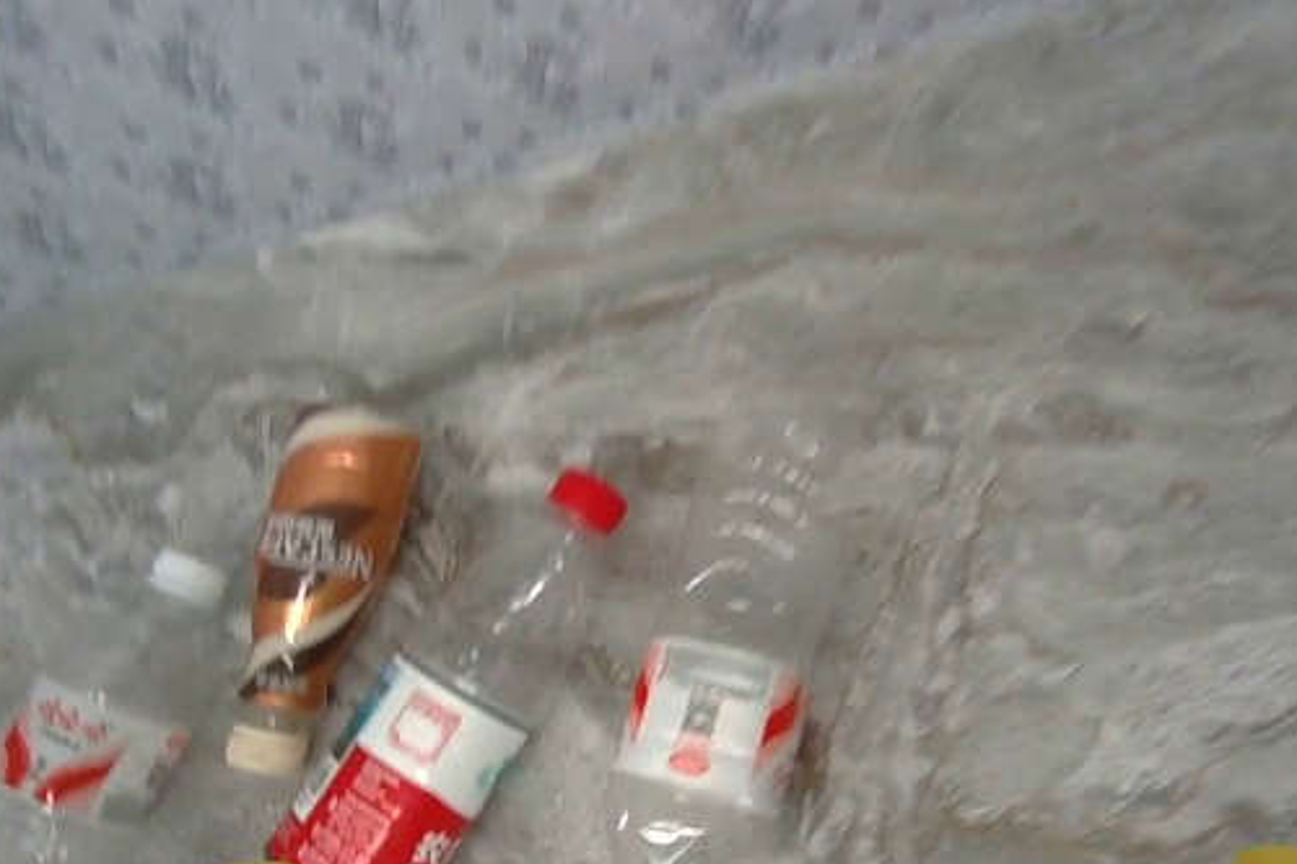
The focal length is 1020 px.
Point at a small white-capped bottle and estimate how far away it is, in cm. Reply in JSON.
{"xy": [92, 740], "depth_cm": 42.9}
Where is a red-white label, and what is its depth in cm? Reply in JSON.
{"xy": [701, 727], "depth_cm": 34.1}
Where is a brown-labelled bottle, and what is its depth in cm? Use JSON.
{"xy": [325, 559], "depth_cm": 43.9}
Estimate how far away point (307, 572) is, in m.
0.44
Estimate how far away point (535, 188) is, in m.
0.56
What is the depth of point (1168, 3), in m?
0.48
